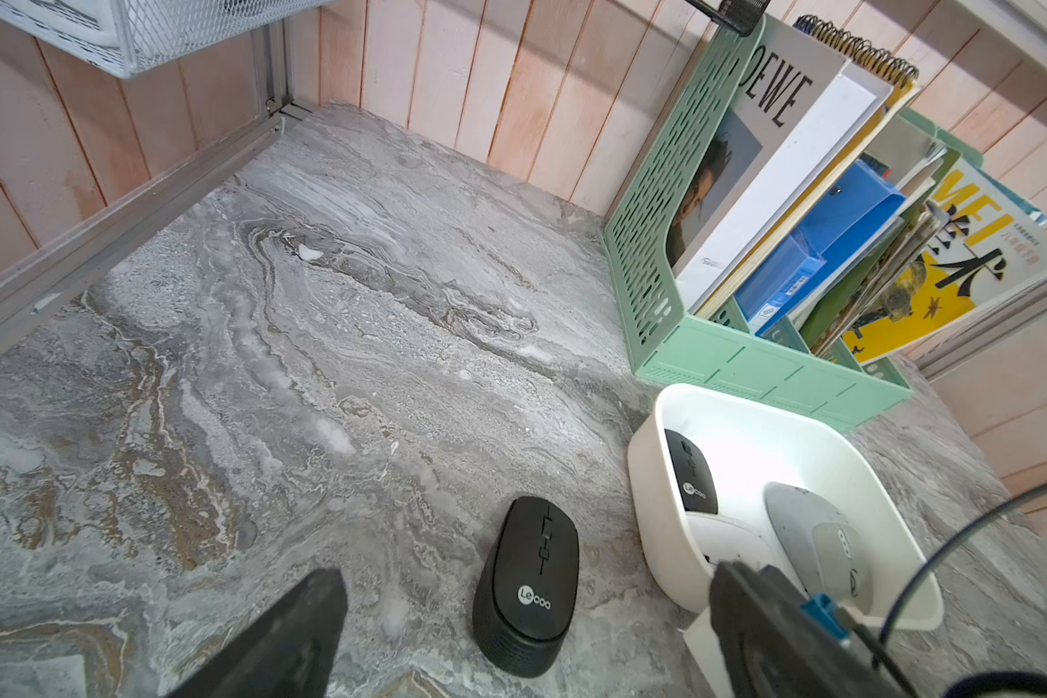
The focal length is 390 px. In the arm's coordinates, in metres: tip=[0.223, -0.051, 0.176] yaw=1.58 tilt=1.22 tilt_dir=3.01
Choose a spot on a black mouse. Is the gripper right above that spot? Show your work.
Black mouse: at (529, 586)
Going straight down, the gripper lands at: (419, 662)
Error right in the image ~ 0.052 m
Error up in the image ~ 0.033 m
Image right, in the arm's axes = (cos(yaw), sin(yaw)) = (cos(1.58), sin(1.58)) = (-0.009, 1.000)
Image up, in the arm's axes = (-sin(yaw), cos(yaw)) = (-1.000, -0.009)
Move = error right * image right + error up * image up = 0.052 * (-0.009, 1.000) + 0.033 * (-1.000, -0.009) = (-0.033, 0.052) m
Goal = tip + move = (0.223, -0.051) + (-0.033, 0.052) = (0.190, 0.001) m
Length of the move = sqrt((-0.033)**2 + 0.052**2) = 0.062 m
Lined up (within 0.02 m)? 0.062 >= 0.02, so no
